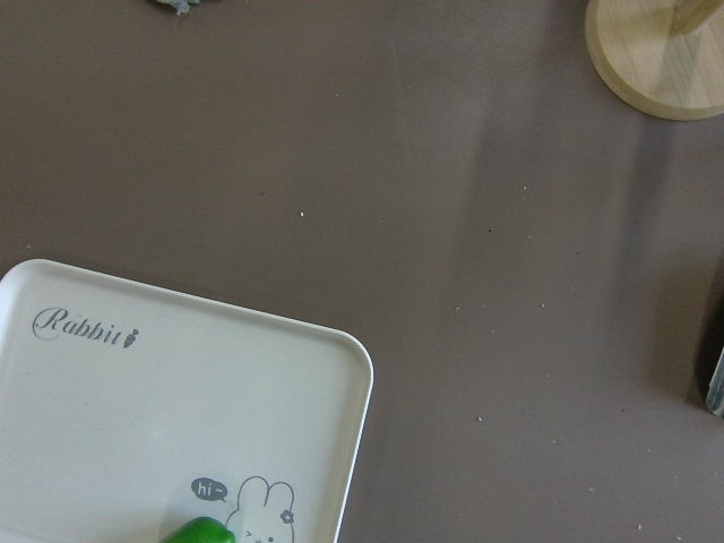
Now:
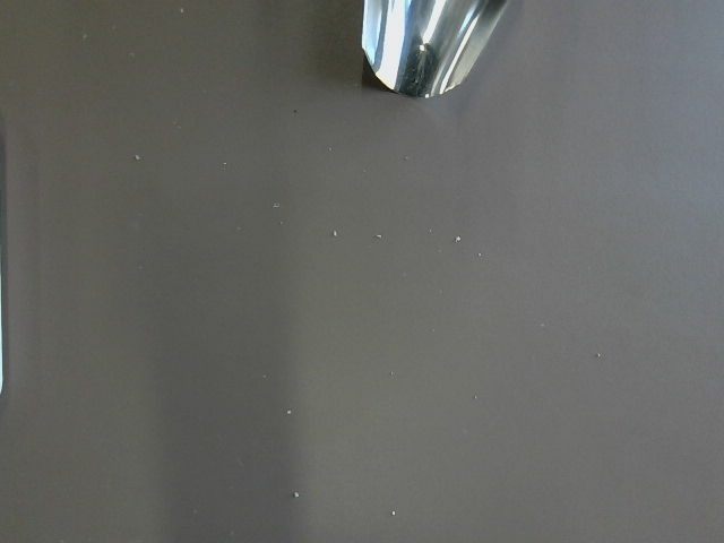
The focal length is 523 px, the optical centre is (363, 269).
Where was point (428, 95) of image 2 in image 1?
out of view
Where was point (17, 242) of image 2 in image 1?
[361, 467]
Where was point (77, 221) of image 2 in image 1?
[417, 461]
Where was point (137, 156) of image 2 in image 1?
[480, 418]
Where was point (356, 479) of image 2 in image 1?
out of view
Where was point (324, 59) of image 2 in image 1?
[656, 372]
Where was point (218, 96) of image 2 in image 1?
[560, 384]
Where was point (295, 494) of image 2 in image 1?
out of view
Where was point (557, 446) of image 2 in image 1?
out of view
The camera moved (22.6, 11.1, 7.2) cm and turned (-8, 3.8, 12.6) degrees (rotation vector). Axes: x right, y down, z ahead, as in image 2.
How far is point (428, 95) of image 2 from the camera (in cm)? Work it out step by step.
Same point in image 1: out of view, so can't triangulate
Estimated depth: about 33.2 cm
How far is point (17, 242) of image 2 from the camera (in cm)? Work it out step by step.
Same point in image 1: (361, 467)
Lens distortion: small
Corrected for the turn = (361, 467) rotated by (8, -3.8, -12.6) degrees = (361, 387)
Shift in x = 361 - 17 = 344 px
Pixels from centre = 361 - 363 = -2 px
Depth = (focal length * move right - pixels from centre * move ahead) / shift = (523 * 22.6 - (-2) * 7.2) / 344 = (11819.8 - (-14.4)) / 344 = 11834.2 / 344 = 34.4 cm
